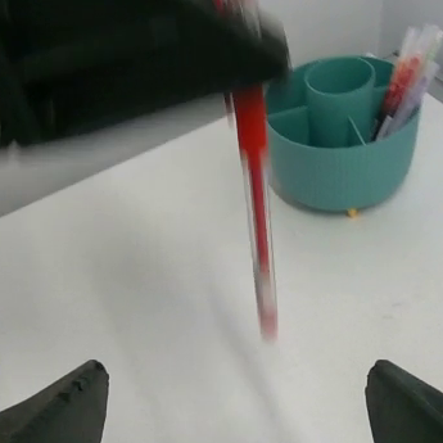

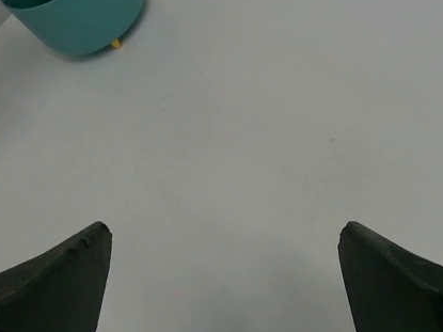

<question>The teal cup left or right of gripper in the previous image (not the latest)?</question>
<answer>Right.</answer>
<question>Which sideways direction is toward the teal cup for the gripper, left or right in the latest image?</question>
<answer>Left.</answer>
